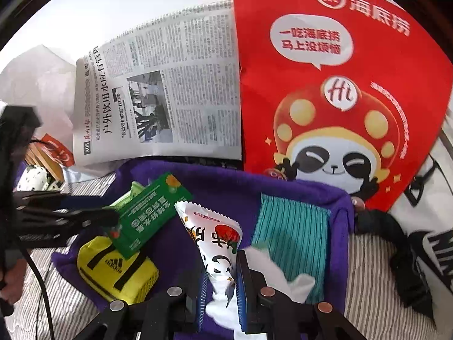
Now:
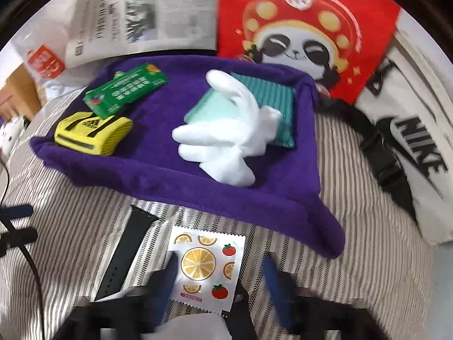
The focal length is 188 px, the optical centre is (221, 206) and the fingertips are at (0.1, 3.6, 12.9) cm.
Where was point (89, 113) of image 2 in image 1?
[110, 241]
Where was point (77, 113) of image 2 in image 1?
[98, 239]
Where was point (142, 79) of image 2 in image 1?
[162, 199]
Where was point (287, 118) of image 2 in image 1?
[321, 259]
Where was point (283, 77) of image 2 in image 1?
[318, 198]
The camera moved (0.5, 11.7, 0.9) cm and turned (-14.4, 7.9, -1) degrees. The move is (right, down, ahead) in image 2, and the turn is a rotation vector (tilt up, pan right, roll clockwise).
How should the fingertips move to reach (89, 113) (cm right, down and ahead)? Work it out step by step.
Match in image 1: (110, 241)
Lens distortion: too large to triangulate
Depth ≈ 18.6 cm
Right of the camera ≈ -17.9 cm
Down from the camera ≈ -12.7 cm
From the fingertips = (right, down, depth) − fingertips = (-17.9, -12.7, 18.6) − (0.1, 3.6, 12.9) = (-18.0, -16.3, 5.7) cm
If I closed now, would that point be between the fingertips? no
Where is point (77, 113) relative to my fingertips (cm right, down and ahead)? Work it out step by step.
Match in image 1: (98, 239)
Lens distortion: too large to triangulate
Depth ≈ 17.7 cm
Right of the camera ≈ -19.6 cm
Down from the camera ≈ -12.7 cm
From the fingertips = (right, down, depth) − fingertips = (-19.6, -12.7, 17.7) − (0.1, 3.6, 12.9) = (-19.7, -16.3, 4.8) cm
If I closed now, would that point be between the fingertips? no
